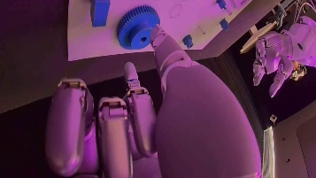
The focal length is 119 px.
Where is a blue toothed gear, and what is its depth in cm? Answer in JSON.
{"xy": [137, 27], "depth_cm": 13.4}
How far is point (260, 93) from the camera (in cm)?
203.8
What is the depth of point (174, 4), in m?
0.15
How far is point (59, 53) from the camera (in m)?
0.11
